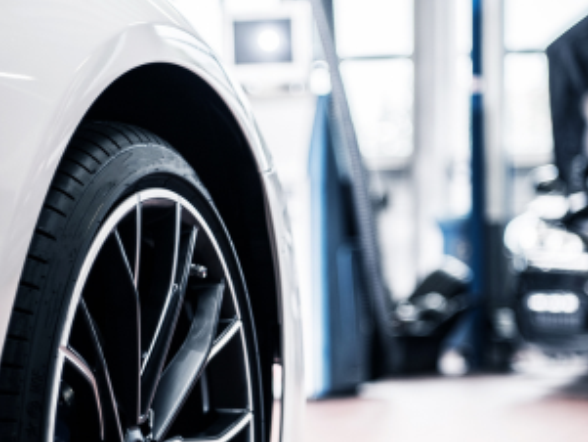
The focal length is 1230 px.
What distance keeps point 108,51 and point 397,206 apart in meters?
15.0

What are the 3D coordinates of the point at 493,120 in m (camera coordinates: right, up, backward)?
(2.41, 1.21, -14.85)

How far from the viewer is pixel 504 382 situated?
857cm

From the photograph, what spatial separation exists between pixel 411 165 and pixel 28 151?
47.3 ft

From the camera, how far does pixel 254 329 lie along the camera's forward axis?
2028 mm

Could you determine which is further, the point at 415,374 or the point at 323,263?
the point at 415,374

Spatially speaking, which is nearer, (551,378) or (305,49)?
(305,49)

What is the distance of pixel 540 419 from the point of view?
248 inches

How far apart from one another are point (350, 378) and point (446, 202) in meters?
8.14

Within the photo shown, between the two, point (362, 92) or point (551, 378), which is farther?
point (362, 92)

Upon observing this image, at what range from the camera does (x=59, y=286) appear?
1.40 metres

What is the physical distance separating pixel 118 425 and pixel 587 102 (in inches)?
264

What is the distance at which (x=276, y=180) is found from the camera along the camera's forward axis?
2.13m

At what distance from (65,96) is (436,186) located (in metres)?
14.0

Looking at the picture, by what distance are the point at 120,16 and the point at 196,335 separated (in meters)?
0.52

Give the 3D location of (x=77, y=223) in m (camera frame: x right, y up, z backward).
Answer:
(-0.26, 0.00, -1.45)

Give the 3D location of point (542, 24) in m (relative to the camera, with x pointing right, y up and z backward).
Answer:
(3.24, 2.57, -16.09)

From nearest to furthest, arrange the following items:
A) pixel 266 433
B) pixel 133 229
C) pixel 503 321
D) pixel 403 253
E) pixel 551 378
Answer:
pixel 133 229
pixel 266 433
pixel 551 378
pixel 503 321
pixel 403 253

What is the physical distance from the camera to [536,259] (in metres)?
7.44

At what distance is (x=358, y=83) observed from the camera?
16.4 m

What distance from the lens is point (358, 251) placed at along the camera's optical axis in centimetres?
779

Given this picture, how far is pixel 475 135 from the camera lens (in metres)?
9.46

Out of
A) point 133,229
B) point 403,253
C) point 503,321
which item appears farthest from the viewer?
point 403,253
